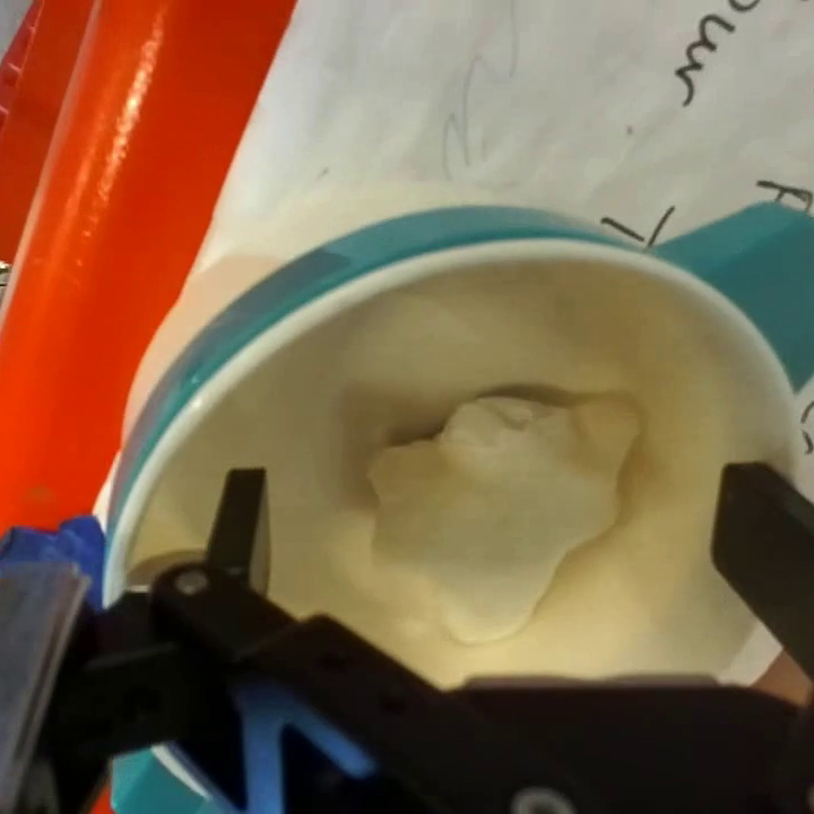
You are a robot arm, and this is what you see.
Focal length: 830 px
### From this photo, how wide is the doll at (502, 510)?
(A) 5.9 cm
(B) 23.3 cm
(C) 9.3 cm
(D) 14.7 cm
A

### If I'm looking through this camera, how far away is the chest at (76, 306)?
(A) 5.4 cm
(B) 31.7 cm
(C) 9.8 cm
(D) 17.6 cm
D

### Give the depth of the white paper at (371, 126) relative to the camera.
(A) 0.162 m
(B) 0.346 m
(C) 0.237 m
A

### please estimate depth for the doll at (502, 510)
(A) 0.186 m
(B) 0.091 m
A

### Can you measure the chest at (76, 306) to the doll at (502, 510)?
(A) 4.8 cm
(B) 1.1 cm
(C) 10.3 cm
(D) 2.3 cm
C

